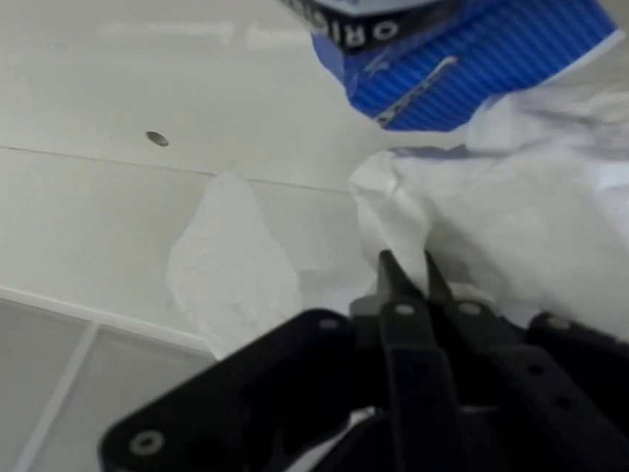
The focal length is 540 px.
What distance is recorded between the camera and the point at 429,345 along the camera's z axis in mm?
106

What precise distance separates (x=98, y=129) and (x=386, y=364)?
29.4 centimetres

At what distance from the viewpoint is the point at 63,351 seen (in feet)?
1.04

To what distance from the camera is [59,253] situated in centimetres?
34.1

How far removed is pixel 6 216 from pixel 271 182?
0.19m

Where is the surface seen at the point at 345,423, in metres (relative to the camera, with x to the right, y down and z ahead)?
(0.007, 0.043, 0.124)

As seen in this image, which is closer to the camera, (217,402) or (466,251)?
(217,402)

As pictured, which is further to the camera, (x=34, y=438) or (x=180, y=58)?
(x=34, y=438)

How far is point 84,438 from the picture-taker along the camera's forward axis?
0.29m

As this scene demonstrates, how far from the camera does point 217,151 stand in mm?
315

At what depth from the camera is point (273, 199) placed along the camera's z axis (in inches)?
12.77

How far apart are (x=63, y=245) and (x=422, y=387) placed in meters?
0.31

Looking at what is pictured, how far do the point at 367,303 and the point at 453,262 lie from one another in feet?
0.11

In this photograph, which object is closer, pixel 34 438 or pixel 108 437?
pixel 108 437

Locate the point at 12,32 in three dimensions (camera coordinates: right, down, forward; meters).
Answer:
(-0.155, -0.104, 0.274)

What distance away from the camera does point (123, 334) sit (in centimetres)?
31.4

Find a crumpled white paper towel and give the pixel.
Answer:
(574,229)

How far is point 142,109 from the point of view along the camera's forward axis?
300 millimetres
